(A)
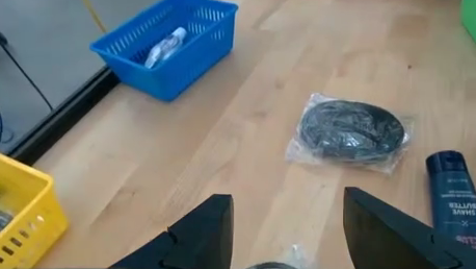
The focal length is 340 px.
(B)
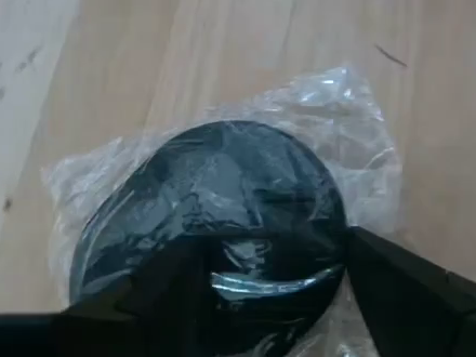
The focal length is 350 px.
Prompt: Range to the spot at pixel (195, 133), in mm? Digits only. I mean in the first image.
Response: 357

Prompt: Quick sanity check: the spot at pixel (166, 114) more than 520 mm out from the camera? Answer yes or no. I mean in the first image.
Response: no

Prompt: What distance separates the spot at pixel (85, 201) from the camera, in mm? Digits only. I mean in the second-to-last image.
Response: 316

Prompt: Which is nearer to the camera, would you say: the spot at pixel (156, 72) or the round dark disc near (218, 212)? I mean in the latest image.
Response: round dark disc near (218, 212)

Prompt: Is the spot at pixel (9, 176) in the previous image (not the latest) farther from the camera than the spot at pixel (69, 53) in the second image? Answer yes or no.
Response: yes

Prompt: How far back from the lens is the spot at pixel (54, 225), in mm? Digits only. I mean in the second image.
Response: 133

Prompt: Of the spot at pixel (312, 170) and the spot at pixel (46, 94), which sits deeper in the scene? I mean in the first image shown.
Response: spot at pixel (46, 94)

